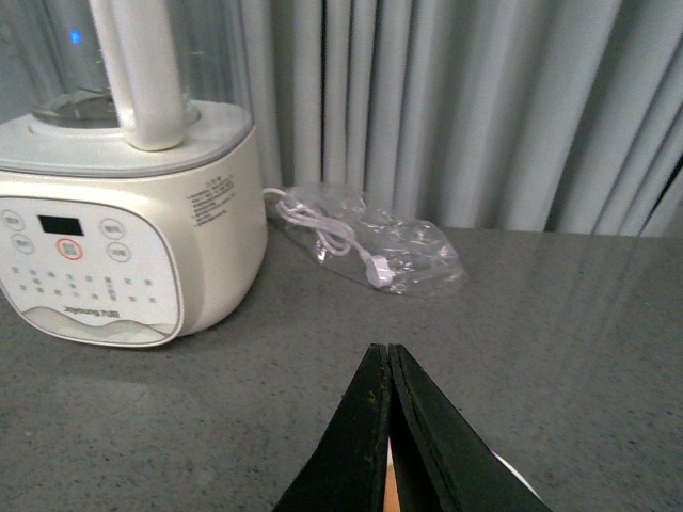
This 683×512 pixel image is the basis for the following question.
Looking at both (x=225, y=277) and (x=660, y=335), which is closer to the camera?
(x=225, y=277)

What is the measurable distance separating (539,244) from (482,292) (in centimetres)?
15.2

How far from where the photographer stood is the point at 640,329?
41.8 cm

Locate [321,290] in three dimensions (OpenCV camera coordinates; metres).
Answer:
(-0.022, 0.031, 0.455)

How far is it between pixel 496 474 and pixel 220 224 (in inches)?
11.73

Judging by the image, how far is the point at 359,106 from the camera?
0.501m

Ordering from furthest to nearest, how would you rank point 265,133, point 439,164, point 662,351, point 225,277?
point 439,164
point 265,133
point 662,351
point 225,277

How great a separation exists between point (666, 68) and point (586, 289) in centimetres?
26.1

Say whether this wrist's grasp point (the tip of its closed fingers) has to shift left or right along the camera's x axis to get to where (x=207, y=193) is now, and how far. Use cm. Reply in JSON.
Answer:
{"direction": "left", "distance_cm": 10.6}

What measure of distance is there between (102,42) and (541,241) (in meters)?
0.525

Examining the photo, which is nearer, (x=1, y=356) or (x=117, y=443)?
(x=117, y=443)

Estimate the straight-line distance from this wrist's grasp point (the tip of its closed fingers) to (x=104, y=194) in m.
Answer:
0.247

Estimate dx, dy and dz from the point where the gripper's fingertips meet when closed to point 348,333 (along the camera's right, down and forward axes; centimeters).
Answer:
(-0.2, 4.5, 29.9)

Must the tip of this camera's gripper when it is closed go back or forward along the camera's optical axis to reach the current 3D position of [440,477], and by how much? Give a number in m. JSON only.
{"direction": "back", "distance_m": 0.038}

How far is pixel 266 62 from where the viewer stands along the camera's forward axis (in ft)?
1.544

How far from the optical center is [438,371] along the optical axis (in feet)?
1.192

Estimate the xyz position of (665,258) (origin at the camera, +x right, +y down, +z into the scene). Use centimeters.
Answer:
(40.9, -0.4, 53.3)

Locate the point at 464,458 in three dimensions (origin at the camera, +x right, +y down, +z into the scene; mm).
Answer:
(19, 30, 64)

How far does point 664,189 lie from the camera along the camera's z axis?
1.844 ft

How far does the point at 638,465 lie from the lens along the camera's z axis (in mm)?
294

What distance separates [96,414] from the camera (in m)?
0.317

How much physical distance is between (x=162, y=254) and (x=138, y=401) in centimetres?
12.3

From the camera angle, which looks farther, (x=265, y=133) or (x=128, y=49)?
(x=265, y=133)

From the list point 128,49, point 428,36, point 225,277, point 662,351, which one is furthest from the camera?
point 428,36

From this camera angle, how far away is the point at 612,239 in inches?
22.57

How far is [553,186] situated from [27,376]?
0.613 m

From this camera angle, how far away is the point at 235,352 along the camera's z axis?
375 mm
